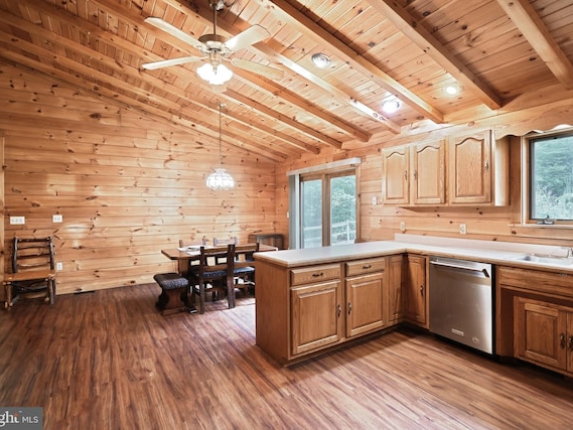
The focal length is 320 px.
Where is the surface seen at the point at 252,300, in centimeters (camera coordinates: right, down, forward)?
(-48, 123, 463)

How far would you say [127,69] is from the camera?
163 inches

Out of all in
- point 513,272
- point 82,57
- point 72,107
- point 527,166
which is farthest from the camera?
point 72,107

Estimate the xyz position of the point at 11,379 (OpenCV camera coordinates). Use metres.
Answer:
(-2.08, 1.24, 2.50)

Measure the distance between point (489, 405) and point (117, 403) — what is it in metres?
2.47

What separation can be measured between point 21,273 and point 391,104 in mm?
5236

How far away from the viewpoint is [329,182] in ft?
18.4

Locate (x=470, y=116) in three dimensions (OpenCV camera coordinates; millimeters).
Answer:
(1938, -1036, 3330)

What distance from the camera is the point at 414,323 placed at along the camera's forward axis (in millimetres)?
3275

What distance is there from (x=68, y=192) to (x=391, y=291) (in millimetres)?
4905

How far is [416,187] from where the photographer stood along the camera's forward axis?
11.7 feet

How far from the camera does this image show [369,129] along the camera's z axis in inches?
176

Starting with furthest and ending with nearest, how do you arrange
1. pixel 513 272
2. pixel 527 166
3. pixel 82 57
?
pixel 82 57 > pixel 527 166 > pixel 513 272

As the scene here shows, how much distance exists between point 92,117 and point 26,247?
2.16 m

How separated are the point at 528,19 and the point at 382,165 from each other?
2160 mm

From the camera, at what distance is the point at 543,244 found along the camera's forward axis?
2.86 metres

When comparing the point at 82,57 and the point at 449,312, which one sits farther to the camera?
the point at 82,57

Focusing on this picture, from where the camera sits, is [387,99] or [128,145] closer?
[387,99]

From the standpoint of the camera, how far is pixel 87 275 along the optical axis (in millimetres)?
5175

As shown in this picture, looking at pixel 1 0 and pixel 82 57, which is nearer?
pixel 1 0

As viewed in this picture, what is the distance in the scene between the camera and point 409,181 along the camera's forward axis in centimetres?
364

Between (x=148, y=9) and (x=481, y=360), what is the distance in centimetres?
425

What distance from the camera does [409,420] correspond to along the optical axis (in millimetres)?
1952
